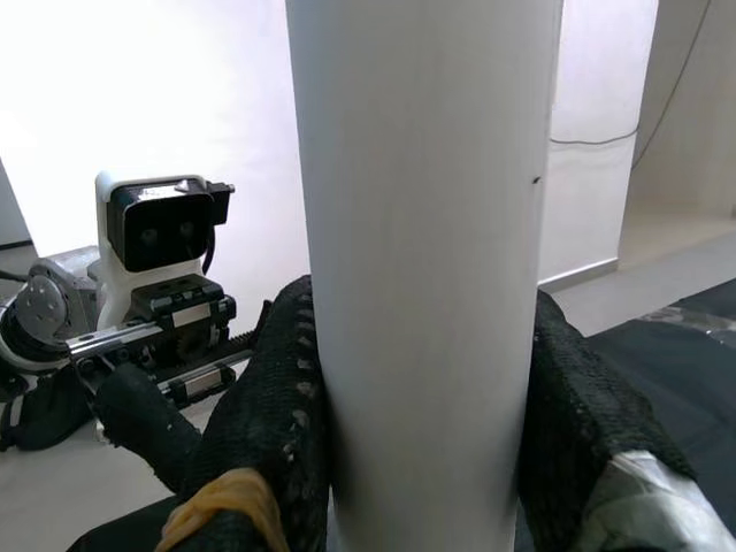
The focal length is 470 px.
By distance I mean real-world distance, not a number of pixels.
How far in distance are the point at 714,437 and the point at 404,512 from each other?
1.266 ft

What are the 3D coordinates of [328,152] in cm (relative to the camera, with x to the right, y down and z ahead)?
(-0.6, -1.5, 5.8)

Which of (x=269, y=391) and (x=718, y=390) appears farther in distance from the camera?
(x=718, y=390)

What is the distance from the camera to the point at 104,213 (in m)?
0.212

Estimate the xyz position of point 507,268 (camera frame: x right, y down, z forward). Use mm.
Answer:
(17, -1, 59)

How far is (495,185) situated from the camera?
2.22 inches

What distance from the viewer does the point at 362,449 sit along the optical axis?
0.221ft

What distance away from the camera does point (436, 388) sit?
6.0 centimetres

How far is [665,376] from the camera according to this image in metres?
0.422

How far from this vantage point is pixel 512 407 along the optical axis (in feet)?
0.214

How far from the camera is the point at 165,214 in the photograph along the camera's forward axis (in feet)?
0.705

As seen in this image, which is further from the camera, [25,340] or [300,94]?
[25,340]

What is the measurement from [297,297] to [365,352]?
0.022 metres

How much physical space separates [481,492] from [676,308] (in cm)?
59.7

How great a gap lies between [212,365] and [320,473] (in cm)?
17.7

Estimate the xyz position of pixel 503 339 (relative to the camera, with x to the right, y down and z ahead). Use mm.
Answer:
(17, 9, 61)

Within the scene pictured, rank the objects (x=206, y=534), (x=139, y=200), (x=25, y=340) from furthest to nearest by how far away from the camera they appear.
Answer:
(x=25, y=340) > (x=139, y=200) > (x=206, y=534)

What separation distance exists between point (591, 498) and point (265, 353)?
0.152 feet

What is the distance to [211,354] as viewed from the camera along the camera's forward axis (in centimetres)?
23.0

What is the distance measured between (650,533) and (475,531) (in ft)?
0.080

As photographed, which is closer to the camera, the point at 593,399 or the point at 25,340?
the point at 593,399

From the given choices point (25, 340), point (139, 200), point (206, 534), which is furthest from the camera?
point (25, 340)

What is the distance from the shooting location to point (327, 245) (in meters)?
0.061
